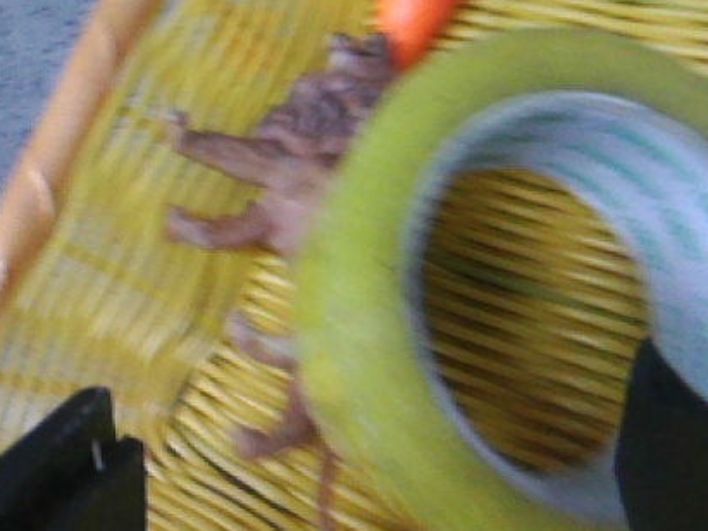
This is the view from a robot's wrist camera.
Operator: Which would the camera see as farther away: the spot at pixel (57, 256) or the spot at pixel (496, 485)?
Robot: The spot at pixel (57, 256).
Operator: Can you tell how far the tape at (381, 335) is from the camera in cm?
Robot: 16.1 cm.
Operator: Can you tell how much farther the camera is from the spot at pixel (481, 11) than from the spot at pixel (441, 419) in cm?
Robot: 10.5 cm.
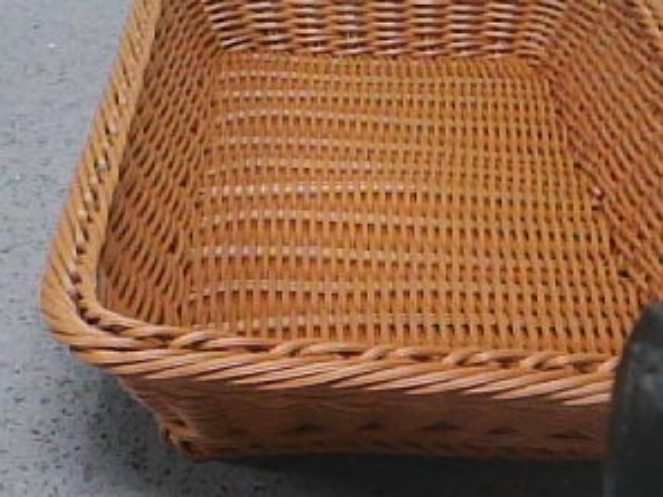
Operator: Which would the camera see as farther away: the spot at pixel (32, 406) or the brown basket at (449, 368)?
Robot: The spot at pixel (32, 406).
Operator: Can you tell how far the spot at pixel (592, 182) is from the camera in cm?
Robot: 47.8 cm.
